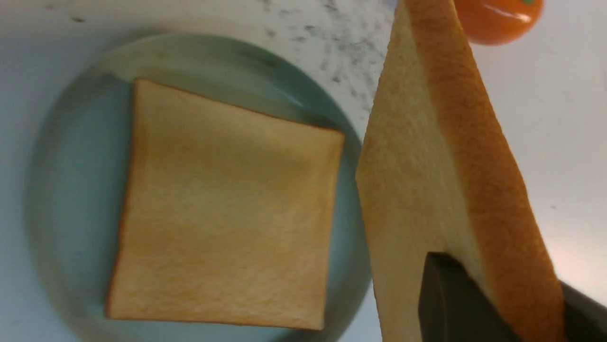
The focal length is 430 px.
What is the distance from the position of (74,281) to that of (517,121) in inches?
15.79

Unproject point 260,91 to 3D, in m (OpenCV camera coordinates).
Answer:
(-0.026, -0.046, 0.235)

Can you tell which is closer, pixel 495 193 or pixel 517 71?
pixel 495 193

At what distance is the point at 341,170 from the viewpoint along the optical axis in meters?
0.254

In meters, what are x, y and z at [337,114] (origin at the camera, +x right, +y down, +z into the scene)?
(0.018, -0.037, 0.258)

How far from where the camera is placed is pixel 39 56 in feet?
0.658

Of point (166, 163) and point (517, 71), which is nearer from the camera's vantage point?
point (166, 163)

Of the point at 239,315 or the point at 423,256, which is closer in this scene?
the point at 423,256

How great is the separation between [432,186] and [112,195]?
15.8 centimetres

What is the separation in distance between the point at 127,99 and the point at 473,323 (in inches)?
7.22

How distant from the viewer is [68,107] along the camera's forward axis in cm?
20.3

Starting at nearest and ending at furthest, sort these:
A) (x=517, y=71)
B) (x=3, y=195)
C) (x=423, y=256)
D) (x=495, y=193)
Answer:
(x=495, y=193) → (x=423, y=256) → (x=3, y=195) → (x=517, y=71)

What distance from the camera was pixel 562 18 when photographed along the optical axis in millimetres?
492

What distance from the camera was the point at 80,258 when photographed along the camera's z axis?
0.201 meters

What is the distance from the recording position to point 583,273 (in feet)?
1.483

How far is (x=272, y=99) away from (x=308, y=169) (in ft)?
0.145

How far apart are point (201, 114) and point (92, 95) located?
0.052m

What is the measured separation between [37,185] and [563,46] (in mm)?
525

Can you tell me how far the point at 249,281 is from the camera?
0.696 ft

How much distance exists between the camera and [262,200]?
0.219 meters

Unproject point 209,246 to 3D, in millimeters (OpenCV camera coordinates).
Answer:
(-47, 34, 204)

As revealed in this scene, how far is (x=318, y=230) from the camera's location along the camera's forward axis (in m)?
0.233

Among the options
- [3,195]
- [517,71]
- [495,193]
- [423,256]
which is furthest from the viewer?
[517,71]
